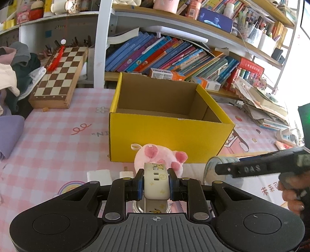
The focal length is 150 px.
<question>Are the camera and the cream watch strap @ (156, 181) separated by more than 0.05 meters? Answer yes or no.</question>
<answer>Yes.</answer>
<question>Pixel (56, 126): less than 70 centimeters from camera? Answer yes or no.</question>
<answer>Yes.</answer>
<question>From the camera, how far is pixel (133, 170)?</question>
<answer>I'd estimate 29.0 centimeters.</answer>
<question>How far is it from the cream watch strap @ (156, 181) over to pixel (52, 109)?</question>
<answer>They're about 44.3 centimeters apart.</answer>
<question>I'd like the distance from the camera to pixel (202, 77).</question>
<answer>I'd say 66.4 centimeters.</answer>
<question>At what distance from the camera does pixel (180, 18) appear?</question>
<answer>Close to 45.2 centimeters.</answer>
